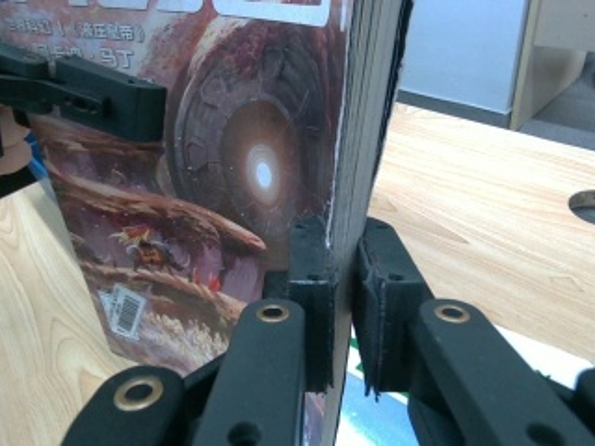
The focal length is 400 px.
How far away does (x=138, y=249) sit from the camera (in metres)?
0.207

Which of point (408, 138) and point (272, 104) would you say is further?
point (408, 138)

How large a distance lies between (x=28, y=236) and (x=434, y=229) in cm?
41.5

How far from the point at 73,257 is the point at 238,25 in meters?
0.346

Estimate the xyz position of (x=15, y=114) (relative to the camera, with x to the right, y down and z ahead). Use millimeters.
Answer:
(-136, -52, 194)

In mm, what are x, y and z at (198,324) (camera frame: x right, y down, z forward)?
(-52, 53, 211)

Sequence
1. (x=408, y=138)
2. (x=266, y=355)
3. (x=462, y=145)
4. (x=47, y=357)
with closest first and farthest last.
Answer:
(x=266, y=355) < (x=47, y=357) < (x=462, y=145) < (x=408, y=138)

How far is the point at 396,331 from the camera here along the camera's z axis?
0.259 ft

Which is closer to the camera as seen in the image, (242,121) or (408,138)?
(242,121)

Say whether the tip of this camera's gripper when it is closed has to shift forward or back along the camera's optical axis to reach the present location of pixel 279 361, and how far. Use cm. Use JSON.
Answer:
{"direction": "back", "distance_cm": 5.4}

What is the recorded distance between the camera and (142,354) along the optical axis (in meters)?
0.258

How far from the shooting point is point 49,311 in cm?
34.2

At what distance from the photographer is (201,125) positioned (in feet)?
0.500

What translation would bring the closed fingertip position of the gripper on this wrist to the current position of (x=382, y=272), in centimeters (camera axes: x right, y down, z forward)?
(0.7, 0.1, -3.1)

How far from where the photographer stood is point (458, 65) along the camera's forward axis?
1.520 m

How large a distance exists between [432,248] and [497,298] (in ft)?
0.211

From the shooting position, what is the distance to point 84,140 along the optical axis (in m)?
0.187

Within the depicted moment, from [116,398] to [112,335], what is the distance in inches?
9.28

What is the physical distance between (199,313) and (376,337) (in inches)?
5.68

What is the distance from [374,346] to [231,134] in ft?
0.318

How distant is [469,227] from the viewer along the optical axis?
33.9cm

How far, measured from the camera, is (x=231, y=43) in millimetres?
132

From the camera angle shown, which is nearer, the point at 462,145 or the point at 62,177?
the point at 62,177

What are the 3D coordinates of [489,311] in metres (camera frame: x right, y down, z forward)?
(0.132, 0.060, 0.274)

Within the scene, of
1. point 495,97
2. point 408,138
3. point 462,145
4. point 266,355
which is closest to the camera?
point 266,355

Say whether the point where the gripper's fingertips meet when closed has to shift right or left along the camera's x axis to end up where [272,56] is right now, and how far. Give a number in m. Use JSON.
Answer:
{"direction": "left", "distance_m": 0.018}

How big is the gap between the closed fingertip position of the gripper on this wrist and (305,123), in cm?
4.6
